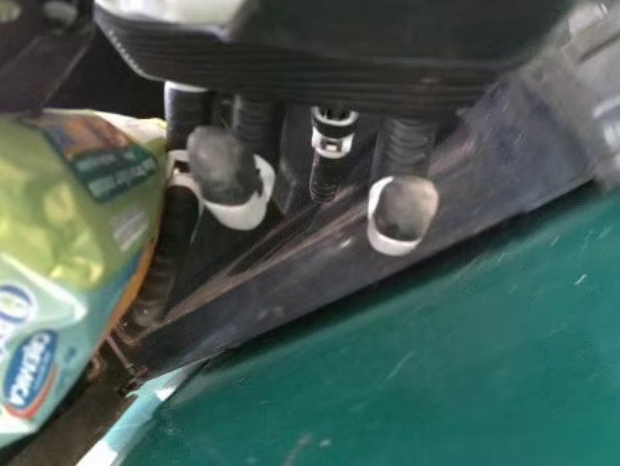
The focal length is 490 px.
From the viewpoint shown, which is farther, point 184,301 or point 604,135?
point 184,301

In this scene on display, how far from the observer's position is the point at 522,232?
21.6 cm

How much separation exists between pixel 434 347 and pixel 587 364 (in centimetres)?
7.1

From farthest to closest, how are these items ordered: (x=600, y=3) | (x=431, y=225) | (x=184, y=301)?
(x=184, y=301) → (x=431, y=225) → (x=600, y=3)

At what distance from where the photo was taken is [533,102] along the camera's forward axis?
177 mm

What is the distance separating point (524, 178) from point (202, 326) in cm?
22.2

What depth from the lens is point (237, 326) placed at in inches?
12.18

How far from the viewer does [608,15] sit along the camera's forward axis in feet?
0.450

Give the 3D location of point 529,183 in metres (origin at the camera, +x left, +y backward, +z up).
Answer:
(-0.093, -0.197, 0.021)

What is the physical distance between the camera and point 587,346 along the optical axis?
121 mm

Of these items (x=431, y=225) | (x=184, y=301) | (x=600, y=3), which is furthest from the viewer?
(x=184, y=301)

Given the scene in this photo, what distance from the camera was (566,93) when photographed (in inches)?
6.04

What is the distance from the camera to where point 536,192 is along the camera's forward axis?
0.647ft

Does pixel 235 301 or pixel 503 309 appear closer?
pixel 503 309

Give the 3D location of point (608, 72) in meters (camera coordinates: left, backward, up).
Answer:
(-0.101, -0.144, 0.054)

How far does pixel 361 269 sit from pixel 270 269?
0.179 feet

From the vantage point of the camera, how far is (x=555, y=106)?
0.520 feet

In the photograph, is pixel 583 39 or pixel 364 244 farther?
pixel 364 244

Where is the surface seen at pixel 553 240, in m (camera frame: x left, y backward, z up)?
(-0.103, -0.194, -0.003)

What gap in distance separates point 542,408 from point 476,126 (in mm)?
123

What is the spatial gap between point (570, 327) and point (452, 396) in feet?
0.136

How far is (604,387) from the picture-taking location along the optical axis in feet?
0.338
